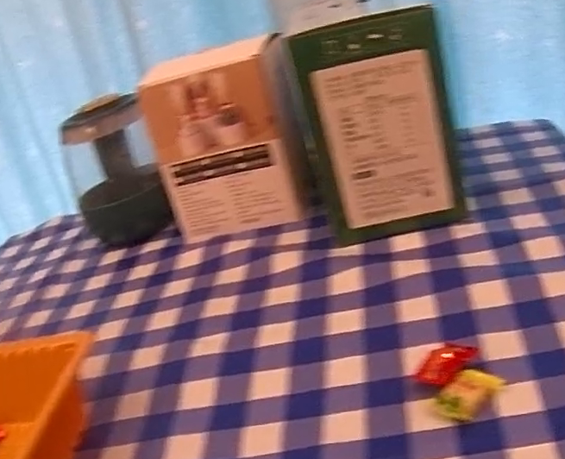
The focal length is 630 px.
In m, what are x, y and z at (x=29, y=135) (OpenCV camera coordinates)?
(-0.472, -0.191, 1.139)

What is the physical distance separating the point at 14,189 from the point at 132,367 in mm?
821

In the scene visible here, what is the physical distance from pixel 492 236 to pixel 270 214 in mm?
237

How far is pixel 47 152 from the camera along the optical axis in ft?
3.761

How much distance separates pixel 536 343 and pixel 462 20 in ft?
1.631

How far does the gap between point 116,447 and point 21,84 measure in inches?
33.17

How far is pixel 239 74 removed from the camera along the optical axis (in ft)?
2.022

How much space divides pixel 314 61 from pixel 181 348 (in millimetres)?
257

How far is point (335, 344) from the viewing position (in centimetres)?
46.9

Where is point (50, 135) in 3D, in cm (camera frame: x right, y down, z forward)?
(-42.3, -18.4, 112.2)

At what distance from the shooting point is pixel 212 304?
1.861ft

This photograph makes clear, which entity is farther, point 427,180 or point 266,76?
point 266,76

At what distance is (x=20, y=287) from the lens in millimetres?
746

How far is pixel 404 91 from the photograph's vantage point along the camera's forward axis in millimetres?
529

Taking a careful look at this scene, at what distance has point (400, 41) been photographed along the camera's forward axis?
0.512 meters

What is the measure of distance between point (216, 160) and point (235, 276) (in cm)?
13.0

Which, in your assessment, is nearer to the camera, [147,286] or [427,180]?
[427,180]

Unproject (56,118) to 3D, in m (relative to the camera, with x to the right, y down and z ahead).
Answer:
(-0.403, -0.210, 1.095)

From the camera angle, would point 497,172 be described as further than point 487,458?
Yes

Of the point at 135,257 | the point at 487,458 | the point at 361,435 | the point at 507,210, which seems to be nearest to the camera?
the point at 487,458

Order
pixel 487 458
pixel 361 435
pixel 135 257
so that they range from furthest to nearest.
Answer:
pixel 135 257 > pixel 361 435 > pixel 487 458

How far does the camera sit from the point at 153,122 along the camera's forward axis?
653 millimetres

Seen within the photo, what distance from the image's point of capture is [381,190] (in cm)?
56.9
